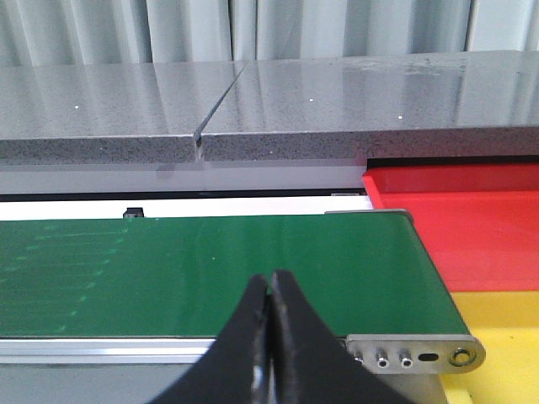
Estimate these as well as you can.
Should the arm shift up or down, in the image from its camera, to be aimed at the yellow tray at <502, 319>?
In the picture, down.

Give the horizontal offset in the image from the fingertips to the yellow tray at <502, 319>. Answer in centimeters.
18.4 cm to the right, roughly.

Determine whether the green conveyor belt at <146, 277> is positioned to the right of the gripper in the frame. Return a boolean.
false

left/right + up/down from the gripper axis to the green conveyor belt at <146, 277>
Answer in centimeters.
Shift 9.4 cm to the left and 9.8 cm down.

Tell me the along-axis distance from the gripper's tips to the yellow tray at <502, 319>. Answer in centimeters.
Around 18.2 cm forward.

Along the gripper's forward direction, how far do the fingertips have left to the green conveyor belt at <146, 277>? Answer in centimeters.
The green conveyor belt at <146, 277>: 17.1 cm.

